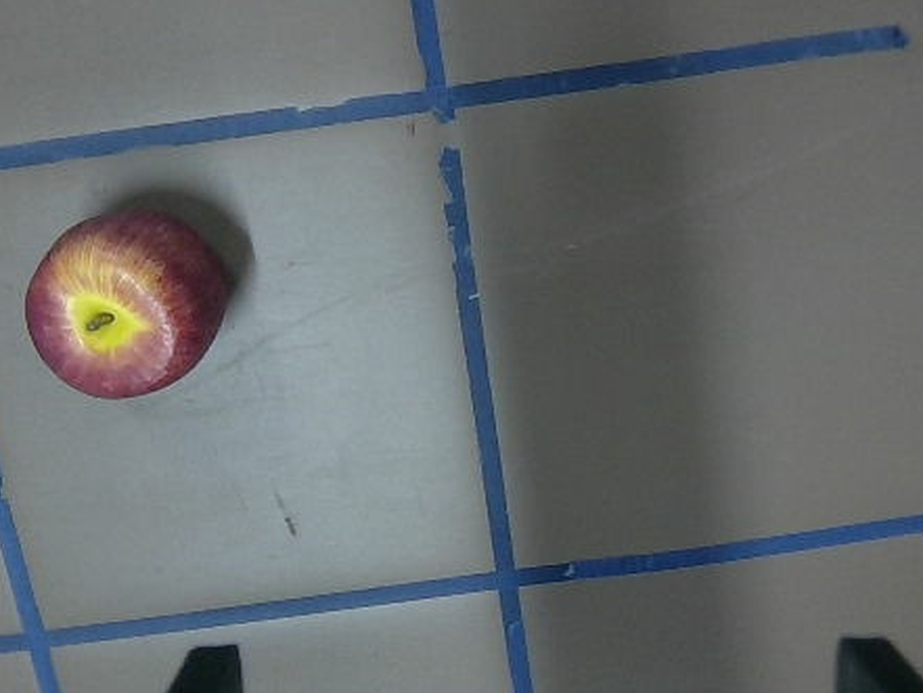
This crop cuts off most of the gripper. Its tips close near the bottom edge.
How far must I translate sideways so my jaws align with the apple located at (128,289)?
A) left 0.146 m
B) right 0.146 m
A) left 0.146 m
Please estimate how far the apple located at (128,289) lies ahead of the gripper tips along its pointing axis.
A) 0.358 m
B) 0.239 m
B) 0.239 m
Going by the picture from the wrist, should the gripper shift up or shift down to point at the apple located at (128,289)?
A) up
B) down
A) up
